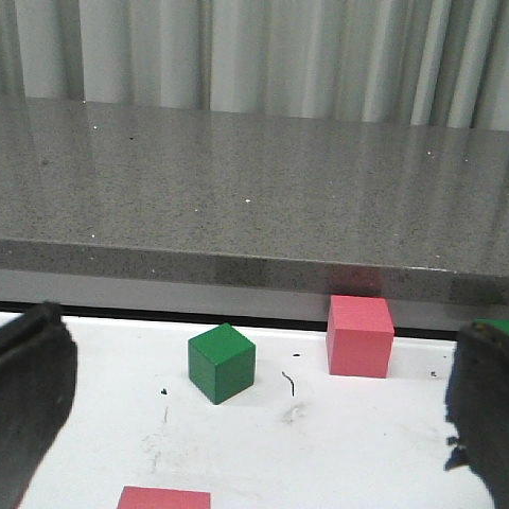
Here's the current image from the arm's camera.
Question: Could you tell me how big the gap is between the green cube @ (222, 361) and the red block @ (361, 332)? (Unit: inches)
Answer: Around 3 in

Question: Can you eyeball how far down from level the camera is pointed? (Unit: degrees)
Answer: Around 30°

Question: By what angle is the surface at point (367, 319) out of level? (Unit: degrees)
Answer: Around 0°

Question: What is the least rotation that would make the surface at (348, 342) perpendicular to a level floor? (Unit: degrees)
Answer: Around 0°

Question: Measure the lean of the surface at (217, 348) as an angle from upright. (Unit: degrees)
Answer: Around 89°

